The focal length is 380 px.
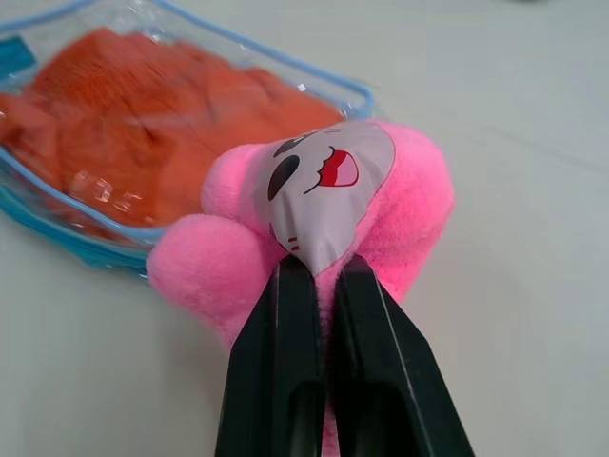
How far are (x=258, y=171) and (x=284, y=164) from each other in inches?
0.60

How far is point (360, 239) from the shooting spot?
84mm

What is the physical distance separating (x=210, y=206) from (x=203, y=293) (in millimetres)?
38

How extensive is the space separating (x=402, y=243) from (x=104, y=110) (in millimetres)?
194

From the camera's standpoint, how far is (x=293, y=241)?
0.081 metres

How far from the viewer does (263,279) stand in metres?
0.093

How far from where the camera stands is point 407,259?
104 mm

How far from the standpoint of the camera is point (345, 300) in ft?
0.221

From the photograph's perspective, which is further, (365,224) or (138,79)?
(138,79)

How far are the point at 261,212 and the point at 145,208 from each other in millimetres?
102

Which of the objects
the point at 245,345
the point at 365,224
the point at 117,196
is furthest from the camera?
the point at 117,196

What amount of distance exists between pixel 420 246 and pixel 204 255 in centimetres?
5.7

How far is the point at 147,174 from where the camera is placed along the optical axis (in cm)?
18.8

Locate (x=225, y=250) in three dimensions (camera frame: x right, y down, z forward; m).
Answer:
(-0.018, 0.006, 0.092)

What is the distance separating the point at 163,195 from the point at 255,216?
9.8 centimetres

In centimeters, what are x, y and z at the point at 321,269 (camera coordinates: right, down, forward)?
(0.4, 0.8, 7.5)

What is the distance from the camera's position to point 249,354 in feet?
0.202

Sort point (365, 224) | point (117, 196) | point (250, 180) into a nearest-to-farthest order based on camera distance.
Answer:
point (365, 224), point (250, 180), point (117, 196)

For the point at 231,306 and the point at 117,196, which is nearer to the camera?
the point at 231,306

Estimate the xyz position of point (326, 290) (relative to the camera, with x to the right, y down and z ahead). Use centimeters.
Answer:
(0.5, 1.3, 7.4)

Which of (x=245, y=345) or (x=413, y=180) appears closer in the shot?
(x=245, y=345)

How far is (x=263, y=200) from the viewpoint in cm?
9.8

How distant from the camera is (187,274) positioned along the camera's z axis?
9.1 cm
